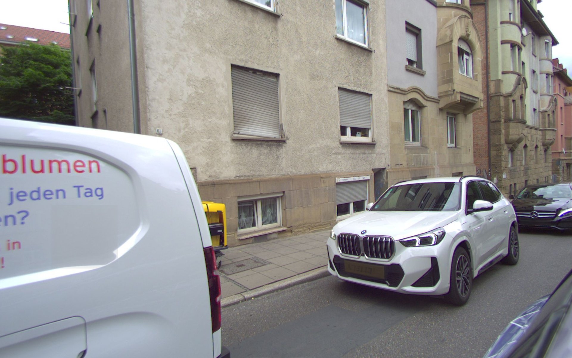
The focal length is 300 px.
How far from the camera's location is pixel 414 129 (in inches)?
532

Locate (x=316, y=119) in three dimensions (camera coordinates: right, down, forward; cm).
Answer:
(100, -157, 863)

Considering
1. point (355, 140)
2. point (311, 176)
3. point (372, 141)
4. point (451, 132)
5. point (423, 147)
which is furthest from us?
point (451, 132)

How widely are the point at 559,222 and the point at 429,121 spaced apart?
6405mm

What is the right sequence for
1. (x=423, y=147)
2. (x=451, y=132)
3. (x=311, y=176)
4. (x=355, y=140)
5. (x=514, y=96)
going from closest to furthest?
(x=311, y=176) → (x=355, y=140) → (x=423, y=147) → (x=451, y=132) → (x=514, y=96)

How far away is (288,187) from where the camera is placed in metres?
7.84

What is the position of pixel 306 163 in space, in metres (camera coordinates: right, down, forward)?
(0.68, -0.34, 8.39)

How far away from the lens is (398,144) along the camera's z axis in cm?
1153

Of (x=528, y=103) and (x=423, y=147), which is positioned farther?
(x=528, y=103)

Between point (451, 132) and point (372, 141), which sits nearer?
point (372, 141)

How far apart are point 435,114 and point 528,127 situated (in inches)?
643

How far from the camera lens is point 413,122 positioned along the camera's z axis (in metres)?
14.4

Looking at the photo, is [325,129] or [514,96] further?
[514,96]

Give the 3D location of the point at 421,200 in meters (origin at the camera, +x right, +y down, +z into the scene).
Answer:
(3.14, 0.54, 6.67)

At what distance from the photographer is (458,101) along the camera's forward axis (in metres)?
15.1

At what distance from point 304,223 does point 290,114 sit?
2.90m

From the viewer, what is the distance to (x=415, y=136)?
1319 centimetres

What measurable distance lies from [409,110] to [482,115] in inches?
464

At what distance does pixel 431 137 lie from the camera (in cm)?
1332

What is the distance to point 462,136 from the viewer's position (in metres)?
15.7

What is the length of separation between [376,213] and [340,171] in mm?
4730

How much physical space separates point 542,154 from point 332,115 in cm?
2890

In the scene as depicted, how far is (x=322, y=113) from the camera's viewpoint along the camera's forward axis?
880cm
